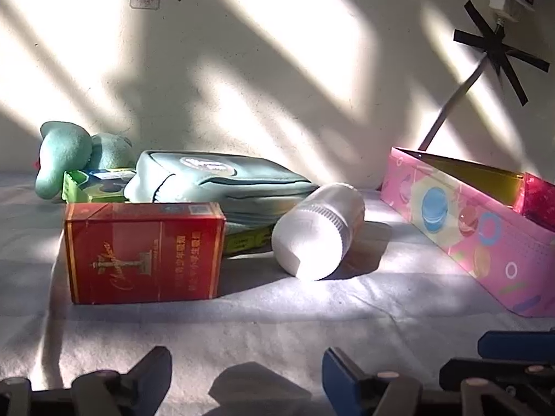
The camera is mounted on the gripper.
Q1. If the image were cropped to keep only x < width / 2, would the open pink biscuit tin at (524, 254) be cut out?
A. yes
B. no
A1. A

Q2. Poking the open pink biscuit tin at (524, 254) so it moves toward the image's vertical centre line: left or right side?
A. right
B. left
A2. A

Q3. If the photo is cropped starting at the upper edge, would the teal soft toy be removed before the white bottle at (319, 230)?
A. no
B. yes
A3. B

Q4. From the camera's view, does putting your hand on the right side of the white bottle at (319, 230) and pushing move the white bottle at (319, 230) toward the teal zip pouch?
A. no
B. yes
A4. B

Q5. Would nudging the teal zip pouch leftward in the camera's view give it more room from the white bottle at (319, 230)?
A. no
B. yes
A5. B

